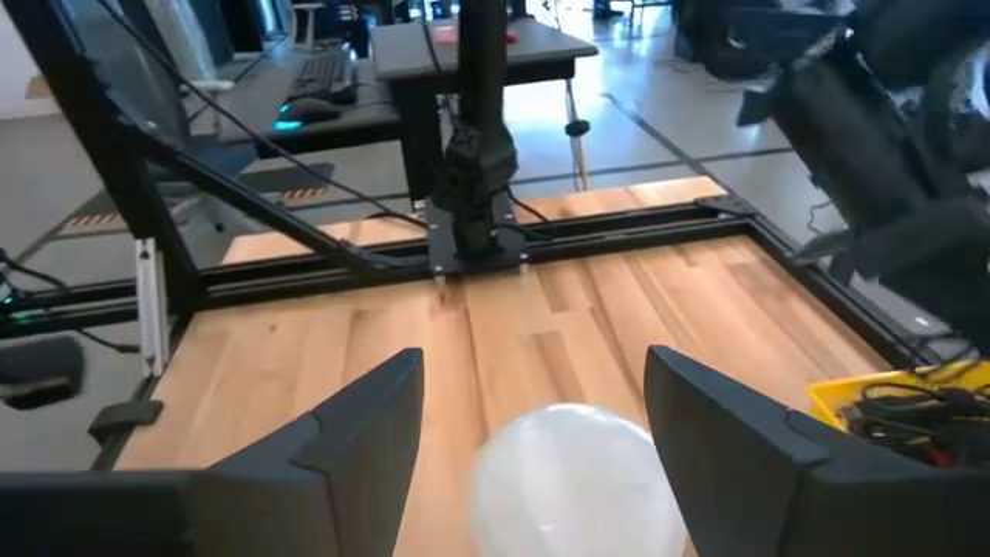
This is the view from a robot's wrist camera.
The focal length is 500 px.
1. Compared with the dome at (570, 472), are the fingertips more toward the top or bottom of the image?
top
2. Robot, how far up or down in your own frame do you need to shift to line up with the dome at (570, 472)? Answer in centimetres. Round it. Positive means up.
-10
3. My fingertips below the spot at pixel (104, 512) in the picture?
no
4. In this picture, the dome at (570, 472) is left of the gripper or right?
right
